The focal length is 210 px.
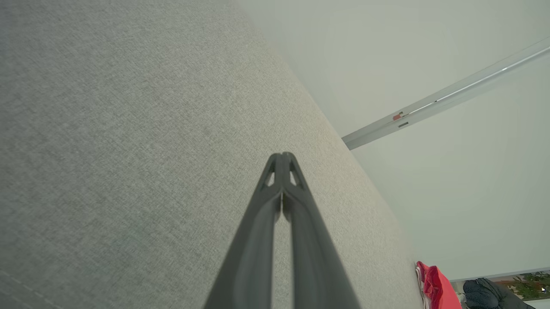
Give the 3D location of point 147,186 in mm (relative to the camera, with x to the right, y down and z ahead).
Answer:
(-91, 27, 149)

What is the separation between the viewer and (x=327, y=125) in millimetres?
461

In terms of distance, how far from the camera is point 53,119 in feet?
0.405

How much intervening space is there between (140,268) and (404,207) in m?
1.080

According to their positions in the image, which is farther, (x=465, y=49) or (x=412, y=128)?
(x=412, y=128)

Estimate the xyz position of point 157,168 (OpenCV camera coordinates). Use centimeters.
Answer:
(-8.9, 1.5, 15.8)

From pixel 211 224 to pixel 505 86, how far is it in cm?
90.3

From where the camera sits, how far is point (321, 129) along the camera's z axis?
0.412m

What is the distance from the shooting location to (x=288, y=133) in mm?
307

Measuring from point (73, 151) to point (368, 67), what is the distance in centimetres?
75.0

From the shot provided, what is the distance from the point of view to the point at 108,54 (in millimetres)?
162

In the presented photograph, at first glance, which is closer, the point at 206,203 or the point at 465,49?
the point at 206,203

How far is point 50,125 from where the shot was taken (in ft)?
0.399

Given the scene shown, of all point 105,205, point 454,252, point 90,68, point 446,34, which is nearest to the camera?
point 105,205

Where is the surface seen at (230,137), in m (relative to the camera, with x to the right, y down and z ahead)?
(-0.046, -0.011, 0.220)

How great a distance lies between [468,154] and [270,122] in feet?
2.791

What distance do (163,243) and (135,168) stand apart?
0.186 feet

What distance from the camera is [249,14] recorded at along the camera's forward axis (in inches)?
26.68

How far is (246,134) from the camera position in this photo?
0.238m

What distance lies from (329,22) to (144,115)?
0.653 m

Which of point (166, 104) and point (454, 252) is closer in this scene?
point (166, 104)

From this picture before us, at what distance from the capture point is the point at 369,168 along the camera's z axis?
89.0cm

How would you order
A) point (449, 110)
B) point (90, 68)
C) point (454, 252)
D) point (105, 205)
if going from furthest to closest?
1. point (454, 252)
2. point (449, 110)
3. point (90, 68)
4. point (105, 205)
